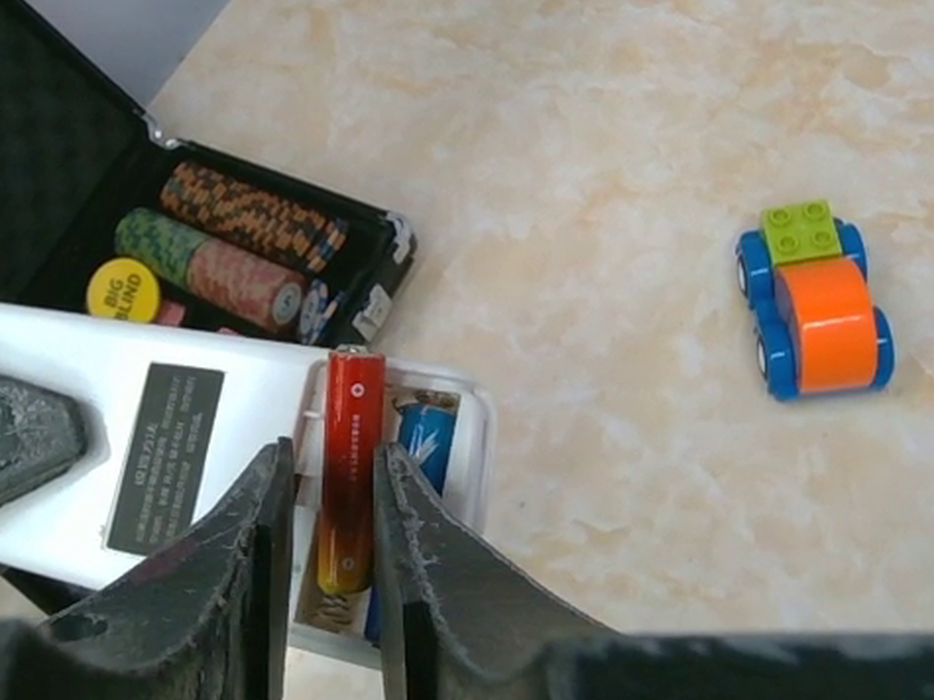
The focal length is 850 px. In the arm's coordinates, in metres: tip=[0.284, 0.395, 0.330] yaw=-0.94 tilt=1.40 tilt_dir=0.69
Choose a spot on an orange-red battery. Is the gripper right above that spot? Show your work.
Orange-red battery: at (349, 435)
Spot straight below the gripper: (333, 459)
Error right in the picture ≈ 0.005 m
Error up in the picture ≈ 0.001 m
Picture right, in the arm's axes = (cos(yaw), sin(yaw)) = (cos(-0.94), sin(-0.94)) = (0.590, -0.808)
Picture up, in the arm's axes = (-sin(yaw), cos(yaw)) = (0.808, 0.590)
Move = error right × picture right + error up × picture up = 0.005 × (0.590, -0.808) + 0.001 × (0.808, 0.590) = (0.004, -0.003) m
New position = tip + move = (0.284, 0.395) + (0.004, -0.003) = (0.288, 0.392) m
Distance to move = √(0.004² + (-0.003)²) = 0.005 m
Lined up (within 0.02 m)? 0.005 < 0.02, so yes
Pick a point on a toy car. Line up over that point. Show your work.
Toy car: at (817, 301)
Spot straight below the gripper: (333, 459)
Error right in the picture ≈ 0.148 m
Error up in the picture ≈ 0.153 m
Picture right, in the arm's axes = (cos(yaw), sin(yaw)) = (cos(-0.94), sin(-0.94)) = (0.590, -0.808)
Picture up, in the arm's axes = (-sin(yaw), cos(yaw)) = (0.808, 0.590)
Move = error right × picture right + error up × picture up = 0.148 × (0.590, -0.808) + 0.153 × (0.808, 0.590) = (0.211, -0.029) m
New position = tip + move = (0.284, 0.395) + (0.211, -0.029) = (0.495, 0.366) m
Distance to move = √(0.211² + (-0.029)²) = 0.213 m
Already lined up (within 0.02 m)? 0.213 ≥ 0.02, so no
